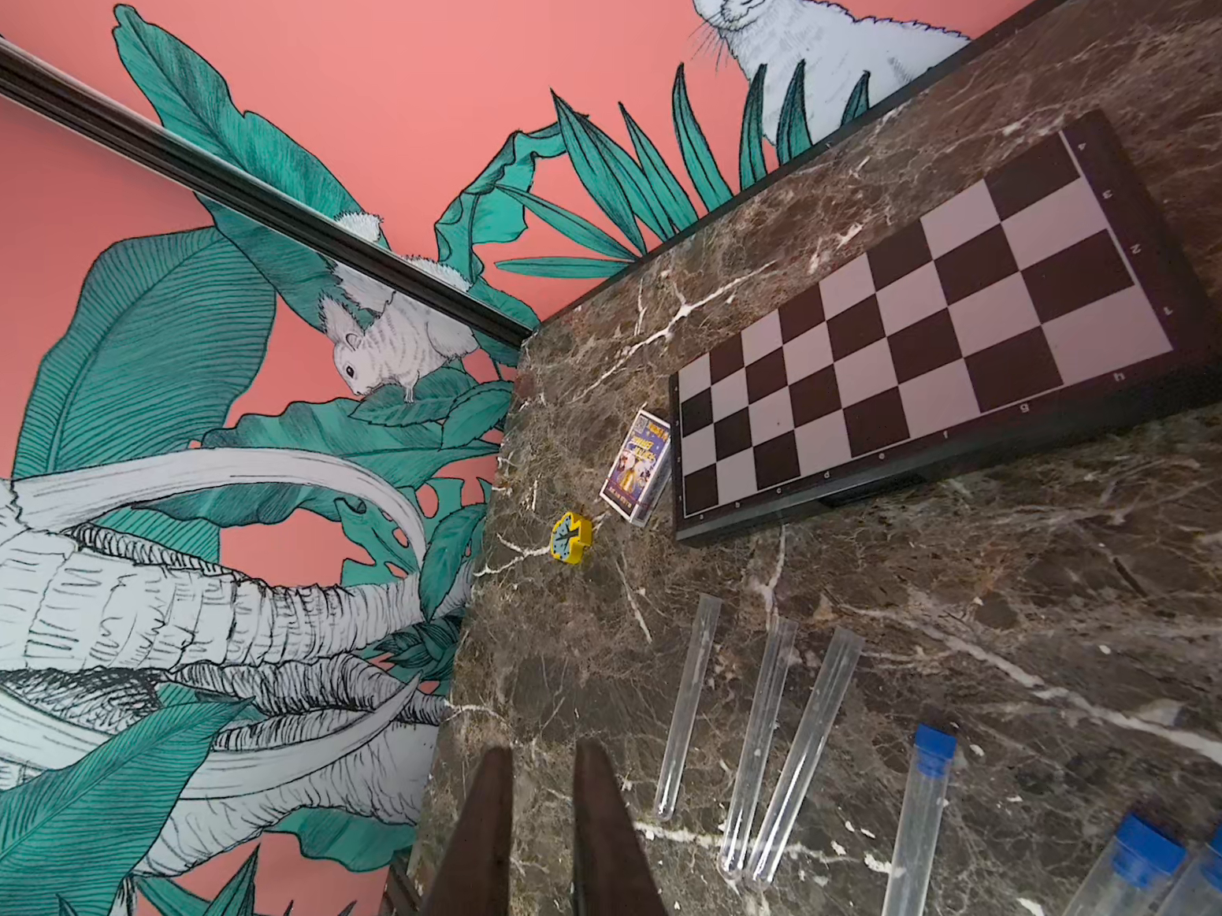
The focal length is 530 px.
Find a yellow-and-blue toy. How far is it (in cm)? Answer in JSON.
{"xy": [572, 539], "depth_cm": 54.8}
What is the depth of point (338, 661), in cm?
69.4
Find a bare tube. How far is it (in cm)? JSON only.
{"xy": [808, 743], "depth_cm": 30.6}
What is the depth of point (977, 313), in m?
0.275
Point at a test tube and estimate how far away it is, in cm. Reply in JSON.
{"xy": [708, 609], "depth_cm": 39.0}
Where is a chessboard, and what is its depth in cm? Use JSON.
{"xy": [1023, 327], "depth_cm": 25.6}
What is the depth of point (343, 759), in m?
0.682
